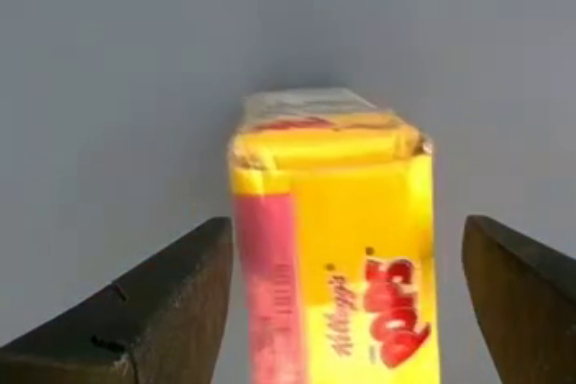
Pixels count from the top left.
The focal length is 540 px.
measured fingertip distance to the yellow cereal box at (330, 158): 19 mm
